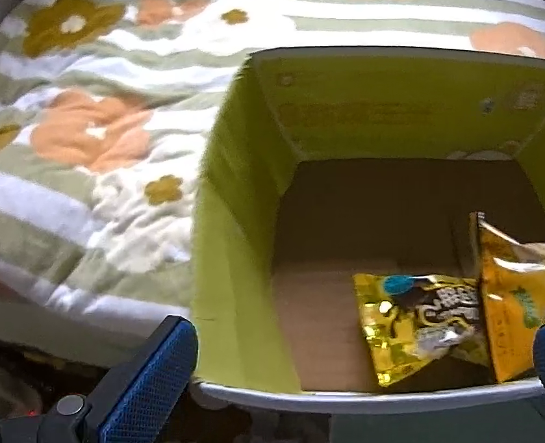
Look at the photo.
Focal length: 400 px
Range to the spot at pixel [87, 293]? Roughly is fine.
53 centimetres.
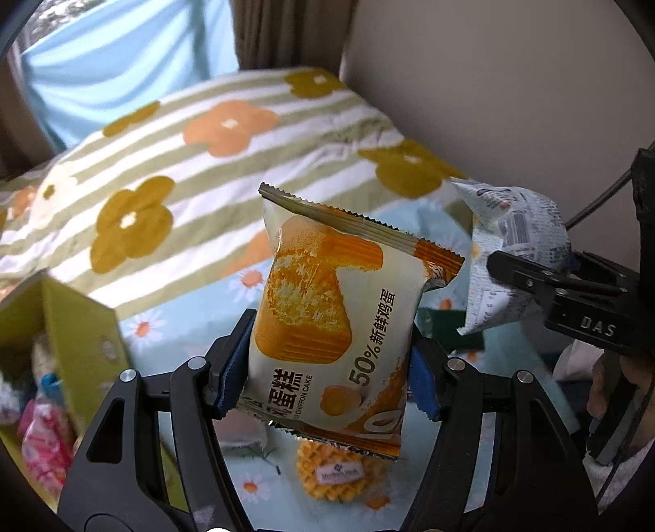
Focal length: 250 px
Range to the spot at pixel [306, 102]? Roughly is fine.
74 centimetres.
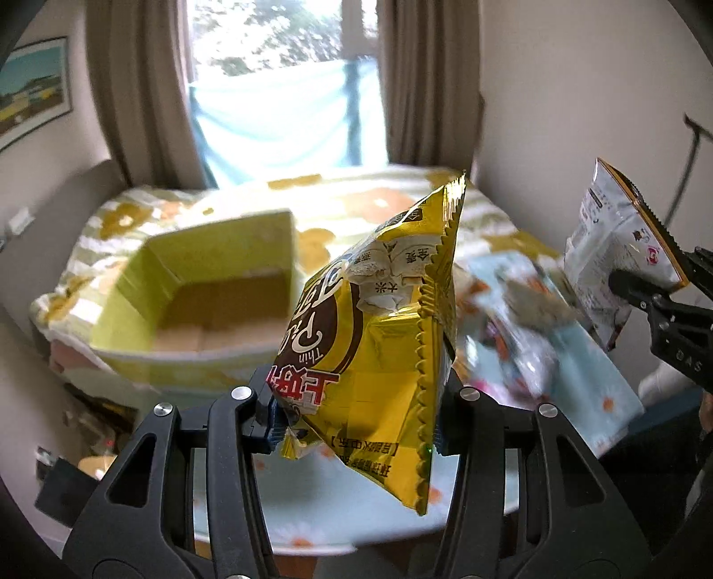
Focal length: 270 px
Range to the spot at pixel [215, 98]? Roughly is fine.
112 centimetres.
